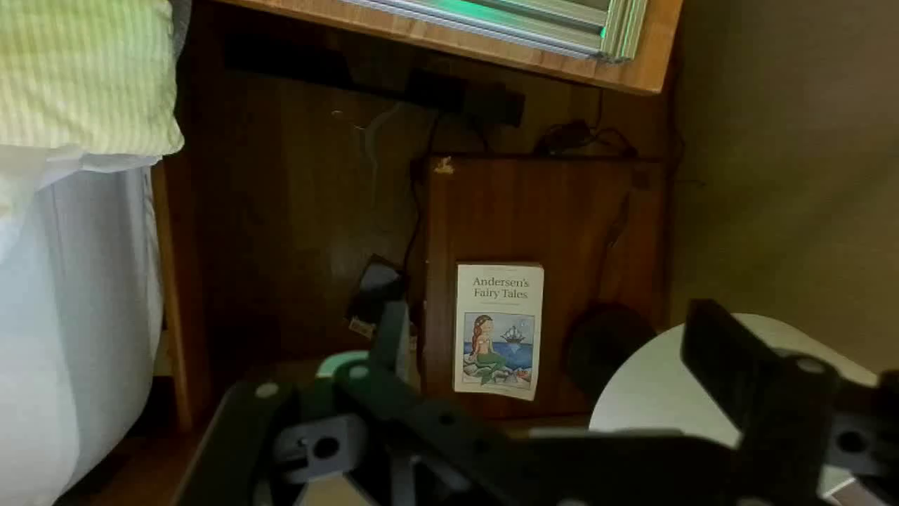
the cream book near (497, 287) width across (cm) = 12.6
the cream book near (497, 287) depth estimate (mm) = 756
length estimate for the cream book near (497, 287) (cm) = 20.0
